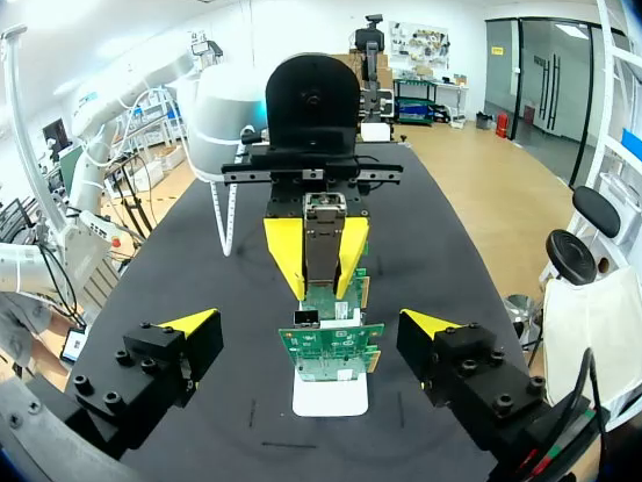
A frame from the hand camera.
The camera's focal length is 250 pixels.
For pixel (x=122, y=310) versus the optical module seen at (x=325, y=236), closer to the camera is the optical module seen at (x=325, y=236).
As far as I can tell, pixel (x=511, y=159) is 2.358 meters from the camera.
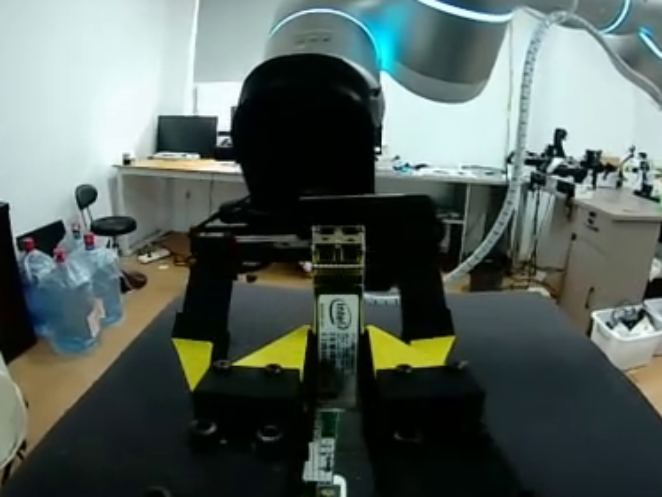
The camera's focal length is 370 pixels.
For pixel (x=606, y=77) versus the module seen at (x=338, y=327), closer to the camera is the module seen at (x=338, y=327).
As far as I can tell, pixel (x=29, y=295) is 1.393 meters from the camera.
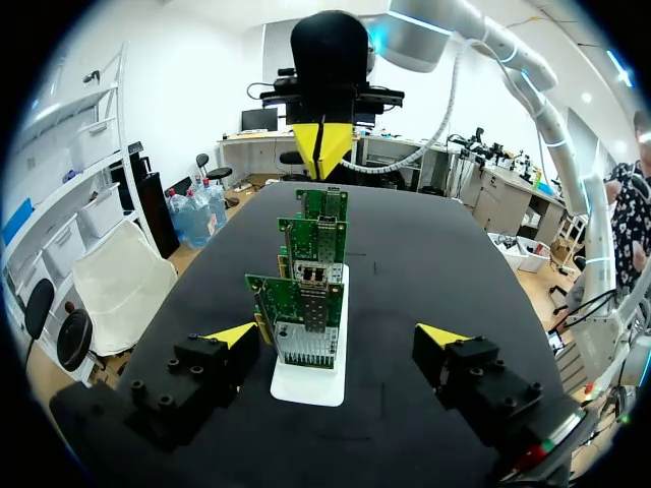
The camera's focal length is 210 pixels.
For pixel (x=348, y=376) versus the cards seen at (x=301, y=314), closer to the camera is the cards seen at (x=301, y=314).
As far as I can tell, the white holder seen at (x=305, y=380) is 0.202 meters from the camera.
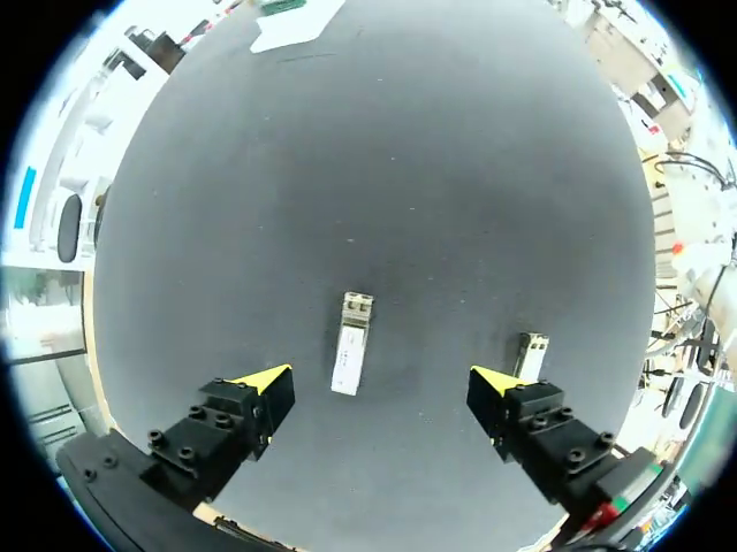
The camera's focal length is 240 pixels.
As far as I can tell, the optical module seen at (x=351, y=343) is 0.120 meters from the camera.
